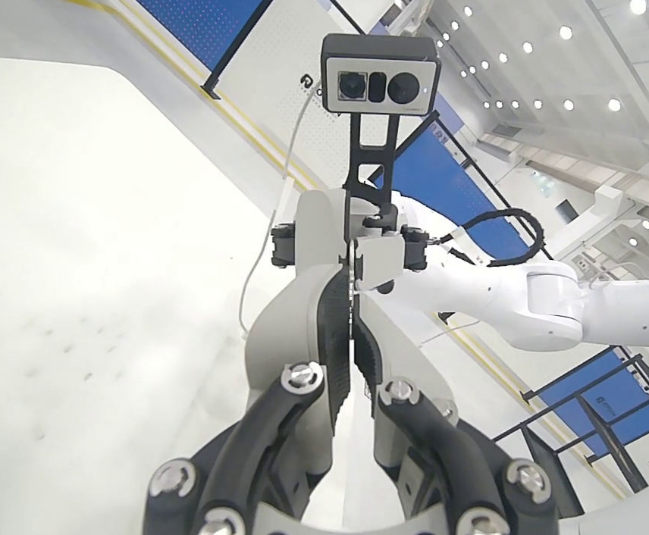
Q: What's the depth of pixel column 50, row 324 in this frame, in mm? A rough figure will do. Answer in a sentence.
A: The camera sees pixel column 50, row 324 at a depth of 274 mm.
Q: Which has more distance from the camera: pixel column 493, row 119 or pixel column 5, row 499? Answer in a sentence.
A: Measured from the camera, the farther of pixel column 5, row 499 and pixel column 493, row 119 is pixel column 493, row 119.
Q: how far is it pixel column 496, row 104 to pixel column 583, row 228
Give it in mm. A rough figure will do. Answer in a sentence.
A: The distance from pixel column 496, row 104 to pixel column 583, row 228 is 3067 mm.
Q: Of pixel column 97, row 526 and pixel column 184, row 359, which sits deeper in the scene? Answer in a sentence.
A: From the camera's viewpoint, the farther of pixel column 97, row 526 and pixel column 184, row 359 is pixel column 184, row 359.
Q: What is the distance between the camera and pixel column 583, row 228, in mm? A rough figure will do. Answer in a sentence.
A: Pixel column 583, row 228 sits 4852 mm from the camera.
Q: How far away from the viewer does pixel column 496, row 104 sit, in mm? A rough figure will do. Answer in a sentence.
A: The camera is separated from pixel column 496, row 104 by 6627 mm.
